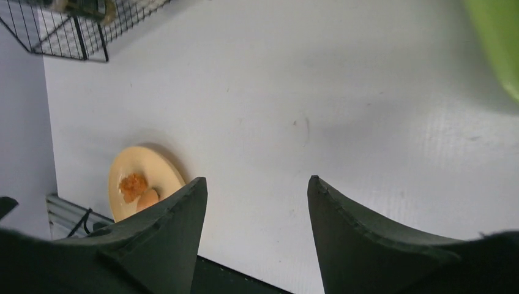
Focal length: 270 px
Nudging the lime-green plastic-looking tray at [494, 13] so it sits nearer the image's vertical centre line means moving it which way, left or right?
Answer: Left
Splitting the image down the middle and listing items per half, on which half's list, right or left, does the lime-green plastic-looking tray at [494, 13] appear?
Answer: Right
